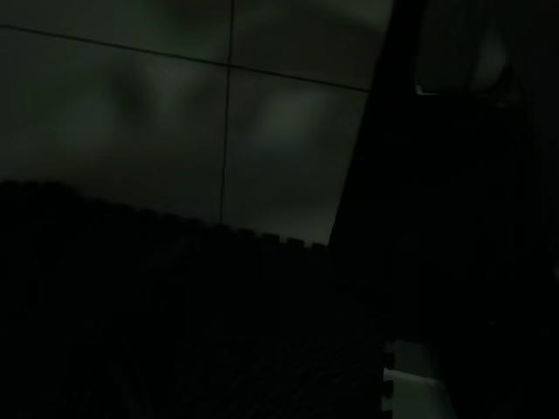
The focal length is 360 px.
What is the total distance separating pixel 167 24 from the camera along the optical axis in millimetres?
505

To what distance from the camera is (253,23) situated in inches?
19.19

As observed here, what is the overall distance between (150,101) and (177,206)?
0.19 meters

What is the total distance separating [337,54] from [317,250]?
339mm

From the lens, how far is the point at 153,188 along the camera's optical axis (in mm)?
649

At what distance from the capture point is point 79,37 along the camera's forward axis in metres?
0.53

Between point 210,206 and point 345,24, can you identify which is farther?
point 210,206

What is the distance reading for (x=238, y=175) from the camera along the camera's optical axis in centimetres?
61.6

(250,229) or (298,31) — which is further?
(250,229)

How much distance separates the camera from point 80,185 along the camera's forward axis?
66.8 cm

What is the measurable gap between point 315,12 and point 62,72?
416 mm

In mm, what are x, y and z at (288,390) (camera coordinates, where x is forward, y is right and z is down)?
(504, 4, 259)

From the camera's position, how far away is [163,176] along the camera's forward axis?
2.087 ft

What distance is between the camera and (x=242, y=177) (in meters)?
0.62

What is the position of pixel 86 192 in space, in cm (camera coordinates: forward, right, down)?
(67.4, -37.9, -3.1)

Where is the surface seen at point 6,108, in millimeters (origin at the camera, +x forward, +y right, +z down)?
(614, -487, -175)

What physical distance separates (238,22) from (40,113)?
391 millimetres

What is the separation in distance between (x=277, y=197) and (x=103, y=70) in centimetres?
34.6

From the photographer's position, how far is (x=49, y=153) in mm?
645

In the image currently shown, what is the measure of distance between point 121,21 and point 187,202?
0.30m
